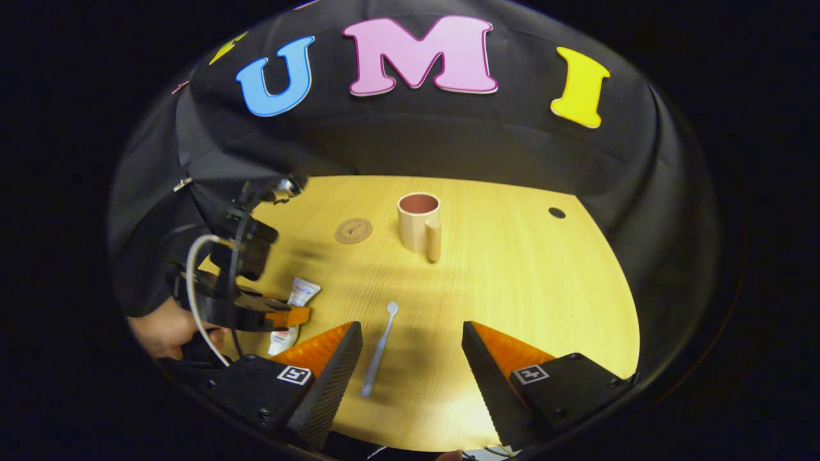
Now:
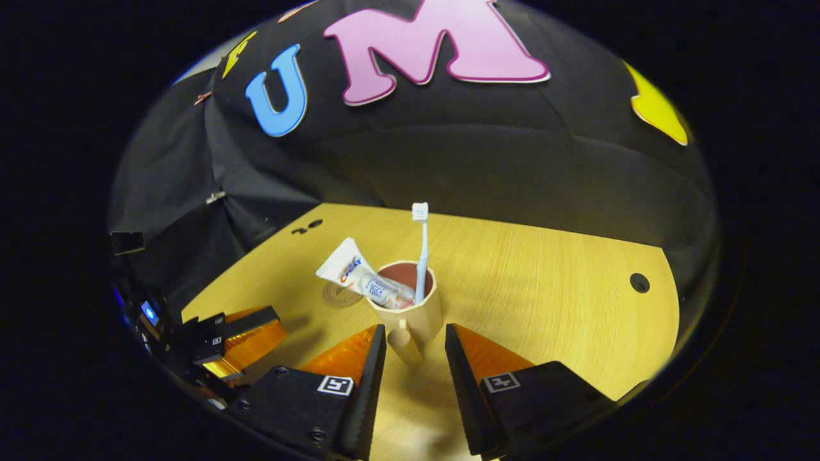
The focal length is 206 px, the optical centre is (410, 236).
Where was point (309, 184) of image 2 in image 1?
[283, 161]
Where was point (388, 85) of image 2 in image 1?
[389, 85]
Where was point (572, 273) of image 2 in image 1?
[507, 206]
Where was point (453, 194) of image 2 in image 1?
[417, 162]
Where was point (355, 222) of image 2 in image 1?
[334, 188]
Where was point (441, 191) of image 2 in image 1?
[409, 160]
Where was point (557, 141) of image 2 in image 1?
[494, 128]
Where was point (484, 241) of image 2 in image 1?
[444, 191]
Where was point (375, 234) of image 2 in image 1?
[357, 194]
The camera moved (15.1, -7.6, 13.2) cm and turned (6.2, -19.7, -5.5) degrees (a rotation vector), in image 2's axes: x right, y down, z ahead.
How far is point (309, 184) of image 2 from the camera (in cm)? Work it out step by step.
Same point in image 1: (283, 161)
Lens distortion: too large to triangulate
Depth ≈ 63.1 cm
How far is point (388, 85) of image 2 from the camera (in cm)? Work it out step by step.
Same point in image 1: (389, 85)
Lens distortion: too large to triangulate
Depth ≈ 26.1 cm
